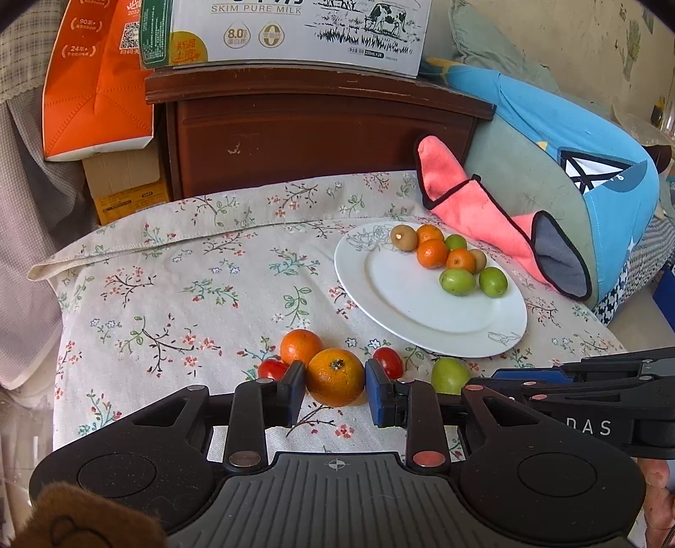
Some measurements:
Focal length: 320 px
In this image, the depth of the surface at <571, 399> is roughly 97 mm.
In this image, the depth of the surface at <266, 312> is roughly 254 mm.
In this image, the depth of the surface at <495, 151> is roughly 433 mm.
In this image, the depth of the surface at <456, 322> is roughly 268 mm.
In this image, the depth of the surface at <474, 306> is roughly 291 mm.
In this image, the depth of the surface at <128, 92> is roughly 274 mm.
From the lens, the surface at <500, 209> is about 399 mm away.
